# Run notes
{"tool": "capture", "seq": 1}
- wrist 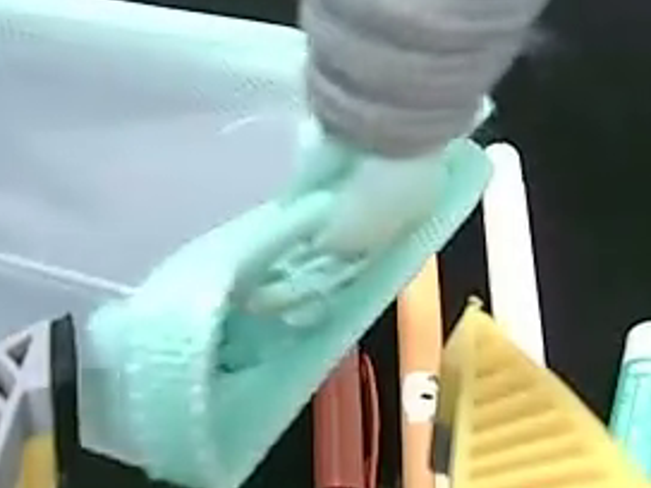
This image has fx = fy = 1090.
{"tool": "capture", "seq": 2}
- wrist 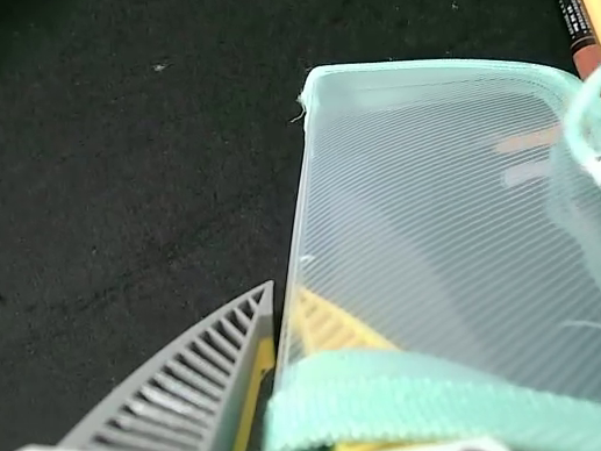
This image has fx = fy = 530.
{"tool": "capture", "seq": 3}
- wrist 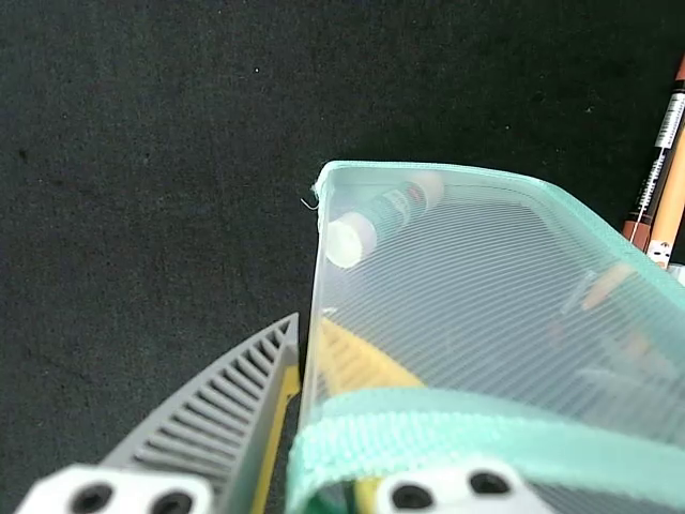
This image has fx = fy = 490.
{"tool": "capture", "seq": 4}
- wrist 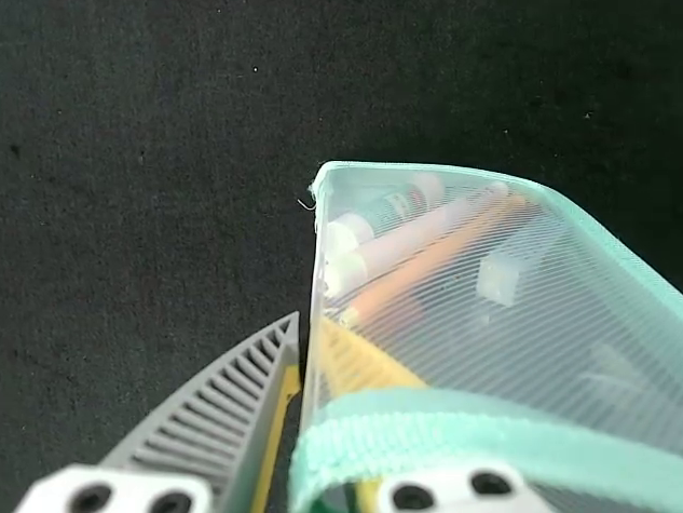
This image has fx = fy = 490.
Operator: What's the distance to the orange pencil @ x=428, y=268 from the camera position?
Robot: 20.6 cm.
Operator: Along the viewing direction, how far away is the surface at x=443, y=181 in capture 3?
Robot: It's roughly 22.8 cm from the lens.
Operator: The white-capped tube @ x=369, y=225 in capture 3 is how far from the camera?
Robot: Somewhere near 21.1 cm.
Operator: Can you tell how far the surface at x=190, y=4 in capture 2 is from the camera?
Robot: Looks like 31.8 cm.
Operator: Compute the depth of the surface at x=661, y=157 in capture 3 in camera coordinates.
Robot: Estimated at 23.8 cm.
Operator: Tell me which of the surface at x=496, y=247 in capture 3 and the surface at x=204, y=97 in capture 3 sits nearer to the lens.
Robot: Should be the surface at x=496, y=247 in capture 3.
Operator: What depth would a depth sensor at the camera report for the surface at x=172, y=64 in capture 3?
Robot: It's 23.6 cm away.
